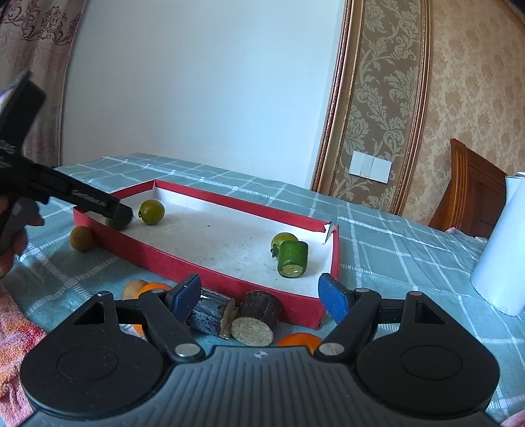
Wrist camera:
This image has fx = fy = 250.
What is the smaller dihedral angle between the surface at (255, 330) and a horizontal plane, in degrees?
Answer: 87
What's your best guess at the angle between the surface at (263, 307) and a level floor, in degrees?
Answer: 7
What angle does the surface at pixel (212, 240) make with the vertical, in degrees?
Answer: 89
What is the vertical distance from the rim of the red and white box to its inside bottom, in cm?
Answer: 3
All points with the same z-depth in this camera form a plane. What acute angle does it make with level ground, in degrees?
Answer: 70
